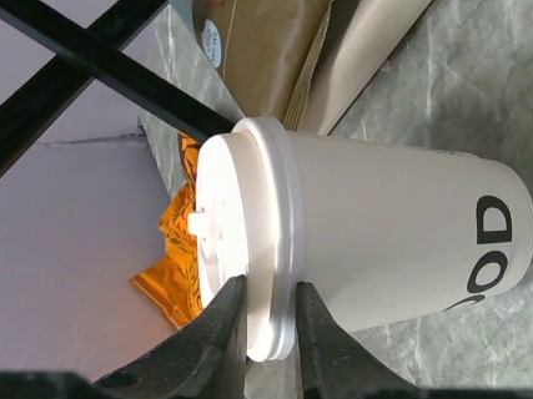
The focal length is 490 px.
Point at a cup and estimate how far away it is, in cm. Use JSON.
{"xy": [401, 233], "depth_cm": 15.9}
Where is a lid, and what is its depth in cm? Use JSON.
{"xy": [245, 222], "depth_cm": 14.7}
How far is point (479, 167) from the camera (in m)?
0.194
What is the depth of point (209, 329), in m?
0.100
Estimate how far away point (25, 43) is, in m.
0.464
